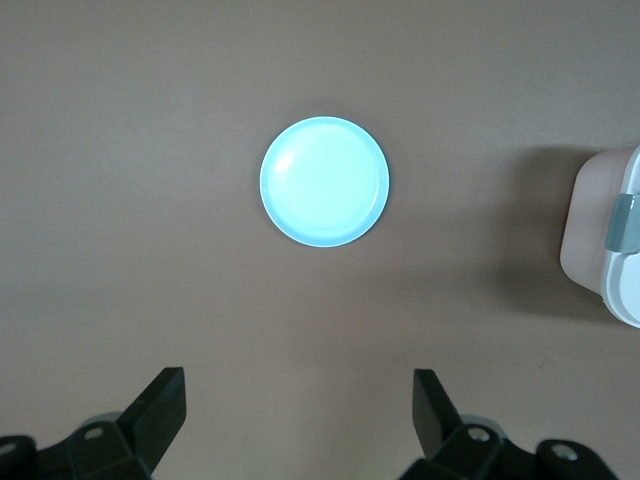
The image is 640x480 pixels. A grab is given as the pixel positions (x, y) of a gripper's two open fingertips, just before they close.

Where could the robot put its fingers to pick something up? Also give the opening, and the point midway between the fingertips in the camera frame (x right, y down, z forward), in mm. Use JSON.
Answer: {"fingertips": [[364, 179], [393, 180]], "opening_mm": 44, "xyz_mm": [82, -94, 569]}

